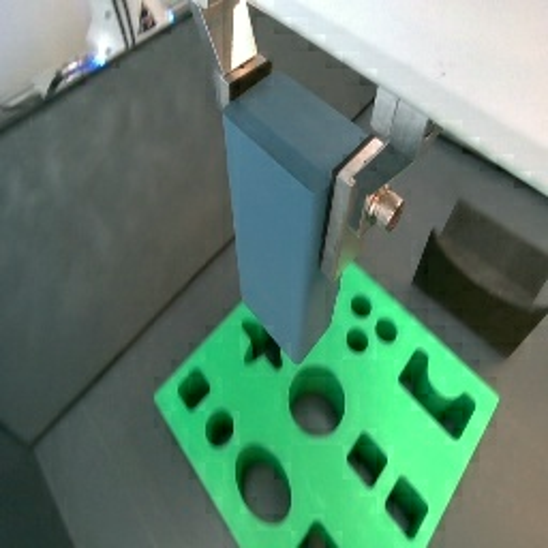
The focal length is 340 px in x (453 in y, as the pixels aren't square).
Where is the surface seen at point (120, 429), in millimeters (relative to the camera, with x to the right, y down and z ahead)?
(-158, 123, 358)

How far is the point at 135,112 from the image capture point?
39.8 cm

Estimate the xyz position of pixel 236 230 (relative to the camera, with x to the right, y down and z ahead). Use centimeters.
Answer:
(-1.5, -1.7, 16.8)

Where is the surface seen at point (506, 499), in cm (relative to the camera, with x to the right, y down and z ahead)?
(22.3, 15.7, 31.0)

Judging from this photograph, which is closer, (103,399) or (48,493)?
(48,493)

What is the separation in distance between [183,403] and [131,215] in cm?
18.5

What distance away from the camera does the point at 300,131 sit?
0.408 feet

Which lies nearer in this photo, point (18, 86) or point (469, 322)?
point (469, 322)

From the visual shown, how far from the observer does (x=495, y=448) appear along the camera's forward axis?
33.1 centimetres

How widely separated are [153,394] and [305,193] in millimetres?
321

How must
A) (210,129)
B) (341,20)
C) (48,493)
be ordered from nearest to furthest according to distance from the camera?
1. (341,20)
2. (48,493)
3. (210,129)

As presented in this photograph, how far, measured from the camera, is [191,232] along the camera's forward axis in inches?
17.15

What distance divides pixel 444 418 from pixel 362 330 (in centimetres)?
10.6

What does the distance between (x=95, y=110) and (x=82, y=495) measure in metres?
0.31

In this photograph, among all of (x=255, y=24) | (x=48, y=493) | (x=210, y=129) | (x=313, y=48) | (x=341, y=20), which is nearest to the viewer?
(x=341, y=20)

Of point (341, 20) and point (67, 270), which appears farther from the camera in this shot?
point (67, 270)

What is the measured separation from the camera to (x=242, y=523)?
0.27m

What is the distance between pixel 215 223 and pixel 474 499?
0.37 m

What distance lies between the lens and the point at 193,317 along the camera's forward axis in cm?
41.7

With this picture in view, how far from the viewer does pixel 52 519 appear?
31.2cm

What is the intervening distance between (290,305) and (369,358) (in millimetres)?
195

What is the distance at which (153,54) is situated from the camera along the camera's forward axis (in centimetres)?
40.6

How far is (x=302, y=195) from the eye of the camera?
0.11 metres
